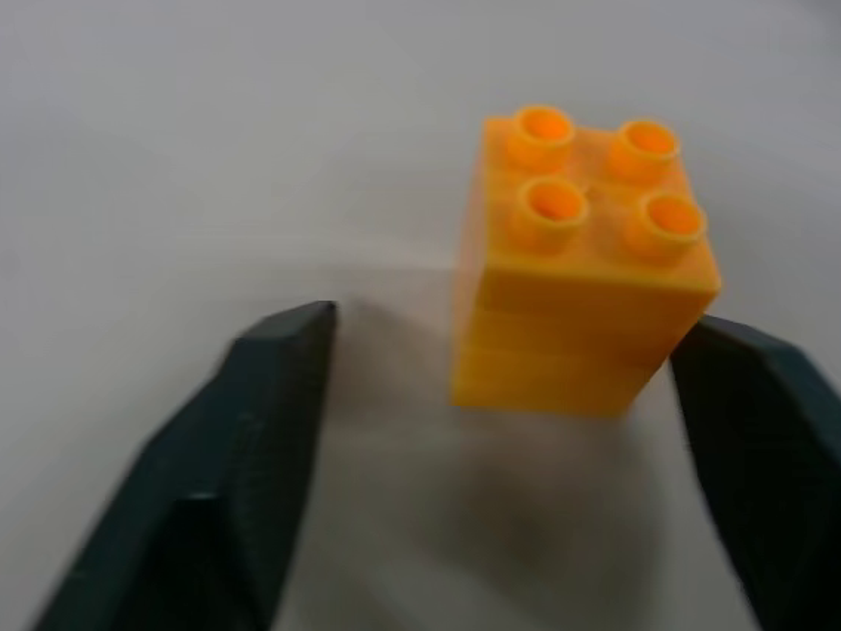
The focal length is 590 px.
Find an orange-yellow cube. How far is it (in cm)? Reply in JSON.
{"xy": [587, 271], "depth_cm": 7.4}
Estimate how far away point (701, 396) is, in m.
0.088
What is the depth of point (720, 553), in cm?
8.5
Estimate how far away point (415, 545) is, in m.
0.084
